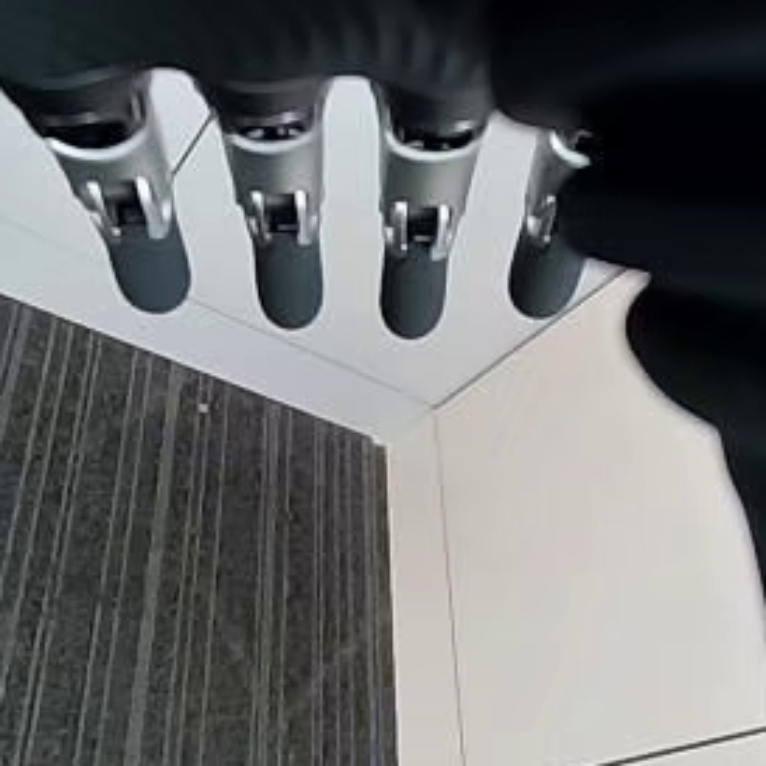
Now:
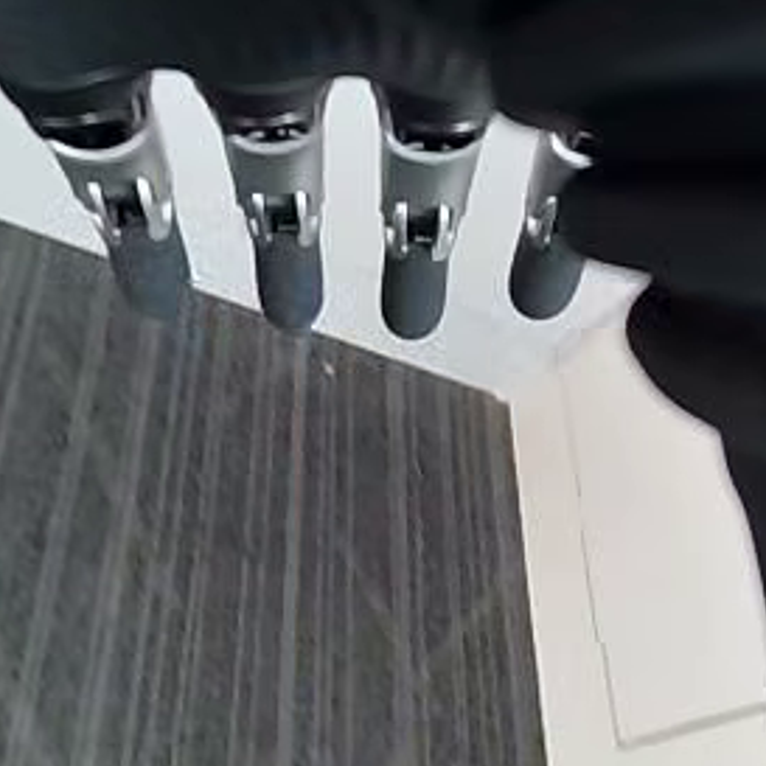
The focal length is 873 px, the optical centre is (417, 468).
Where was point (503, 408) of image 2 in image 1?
[379, 451]
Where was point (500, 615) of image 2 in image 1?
[363, 662]
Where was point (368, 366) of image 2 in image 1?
[245, 405]
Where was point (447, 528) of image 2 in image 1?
[315, 573]
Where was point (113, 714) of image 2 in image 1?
out of view
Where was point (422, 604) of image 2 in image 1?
[283, 652]
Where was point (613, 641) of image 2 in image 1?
[471, 692]
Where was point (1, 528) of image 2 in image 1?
out of view
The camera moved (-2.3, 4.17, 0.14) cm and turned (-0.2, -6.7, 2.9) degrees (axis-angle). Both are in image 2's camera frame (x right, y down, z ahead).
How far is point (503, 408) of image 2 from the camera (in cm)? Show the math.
In image 1: (379, 451)
Lens distortion: small
With the camera's turn undone = (379, 451) rotated by (0.2, 6.7, -2.9) degrees = (480, 447)
Disparity in y = 447 - 408 = 39 px
Pixels from centre = 447 - 468 = -21 px
Depth = (focal length * move down - pixels from centre * move ahead) / disparity = (873 * 4.17 - (-21) * 0.14) / 39 = (3640.41 - (-2.94)) / 39 = 3643.35 / 39 = 93.4 cm
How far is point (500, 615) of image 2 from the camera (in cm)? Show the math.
In image 1: (363, 662)
Lens distortion: small
With the camera's turn undone = (363, 662) rotated by (0.2, 6.7, -2.9) degrees = (475, 659)
Disparity in y = 659 - 615 = 44 px
Pixels from centre = 659 - 468 = 191 px
Depth = (focal length * move down - pixels from centre * move ahead) / disparity = (873 * 4.17 - 191 * 0.14) / 44 = (3640.41 - 26.74) / 44 = 3613.67 / 44 = 82.1 cm
